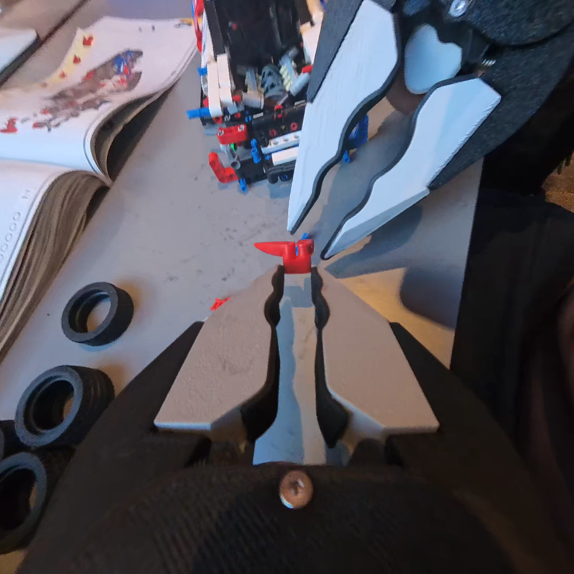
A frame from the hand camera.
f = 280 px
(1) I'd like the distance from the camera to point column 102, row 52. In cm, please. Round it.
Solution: 37 cm
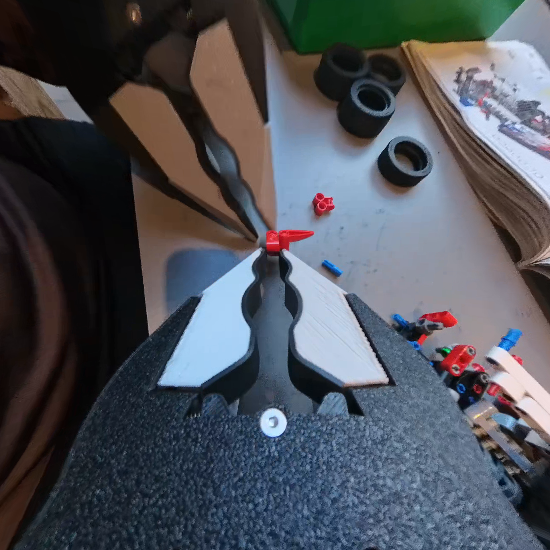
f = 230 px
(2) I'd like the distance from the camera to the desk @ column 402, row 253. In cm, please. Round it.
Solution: 18 cm
